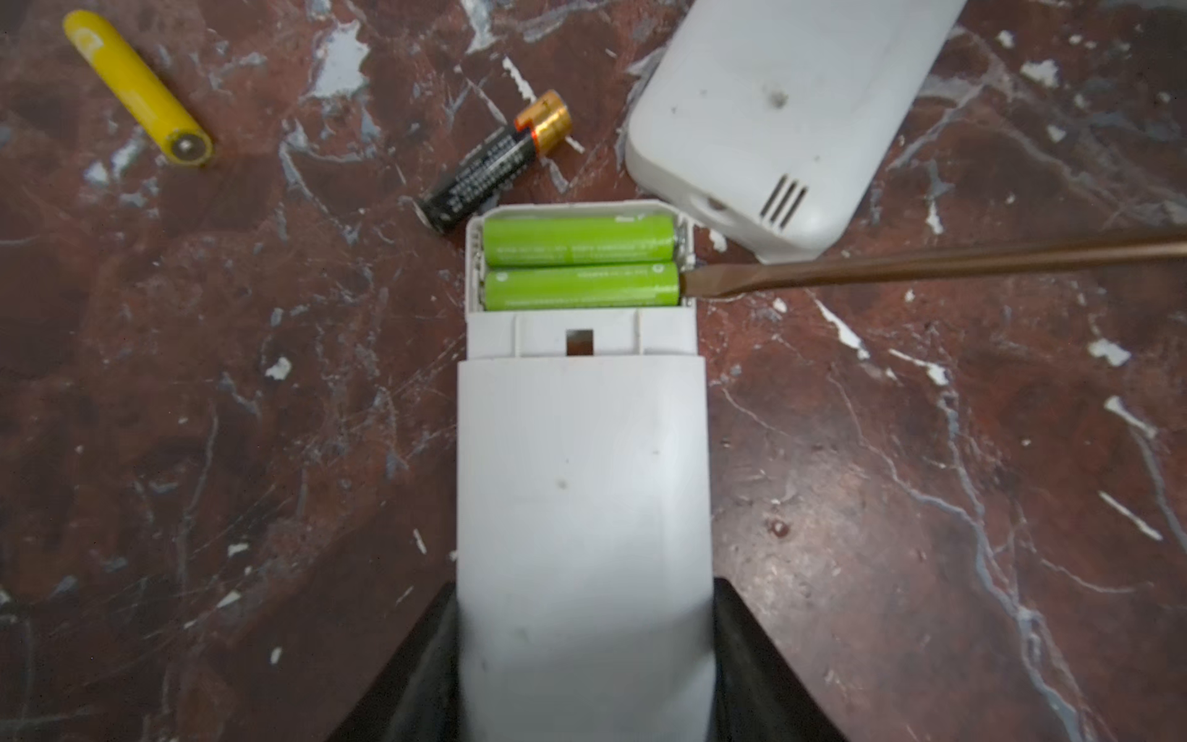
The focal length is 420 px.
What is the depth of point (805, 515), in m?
0.099
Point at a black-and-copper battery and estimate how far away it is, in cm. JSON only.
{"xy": [541, 125], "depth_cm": 9.9}
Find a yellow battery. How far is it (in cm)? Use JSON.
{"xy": [179, 137], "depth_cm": 10.4}
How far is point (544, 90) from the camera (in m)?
0.109
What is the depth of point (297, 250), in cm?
10.8
